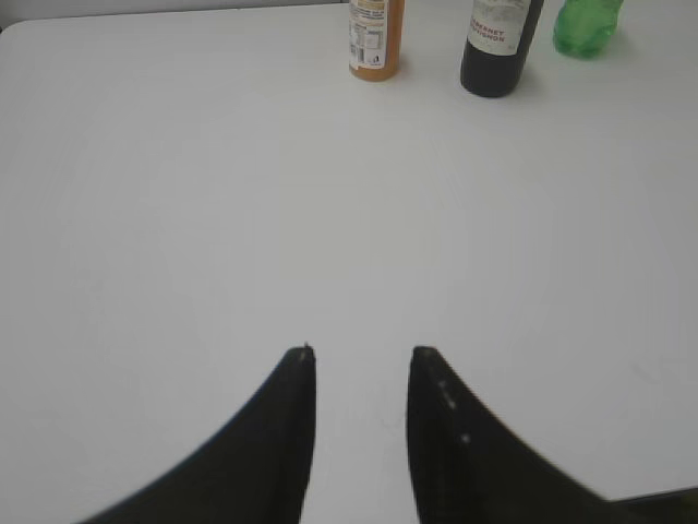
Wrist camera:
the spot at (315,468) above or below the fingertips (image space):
below
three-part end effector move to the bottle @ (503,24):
115 millimeters right; 88 millimeters up; 359 millimeters forward
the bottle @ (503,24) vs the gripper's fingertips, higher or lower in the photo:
higher
